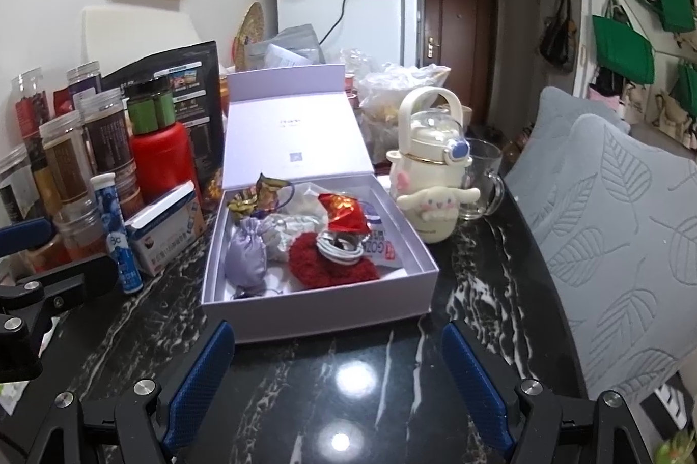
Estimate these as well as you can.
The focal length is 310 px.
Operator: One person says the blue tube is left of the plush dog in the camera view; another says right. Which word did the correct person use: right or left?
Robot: left
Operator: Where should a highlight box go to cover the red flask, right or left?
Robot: left
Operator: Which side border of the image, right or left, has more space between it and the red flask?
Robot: right
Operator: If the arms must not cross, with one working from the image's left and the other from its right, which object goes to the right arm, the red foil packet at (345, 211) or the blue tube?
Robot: the red foil packet
